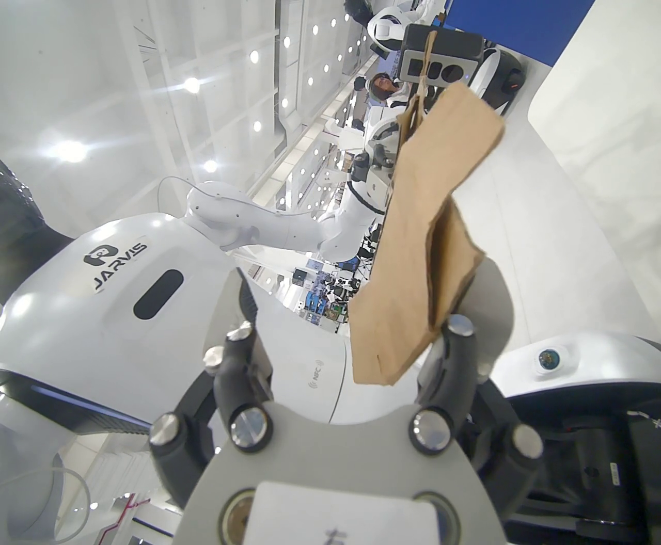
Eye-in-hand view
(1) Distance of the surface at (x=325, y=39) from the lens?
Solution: ~600.0 centimeters
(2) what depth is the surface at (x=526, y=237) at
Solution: ~131.4 centimeters
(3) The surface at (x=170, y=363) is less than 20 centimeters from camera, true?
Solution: no
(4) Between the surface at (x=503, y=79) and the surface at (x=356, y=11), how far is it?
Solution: ~127.4 centimeters
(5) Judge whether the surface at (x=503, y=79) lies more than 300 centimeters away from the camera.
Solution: no
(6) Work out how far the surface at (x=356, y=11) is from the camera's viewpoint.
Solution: ~180.0 centimeters
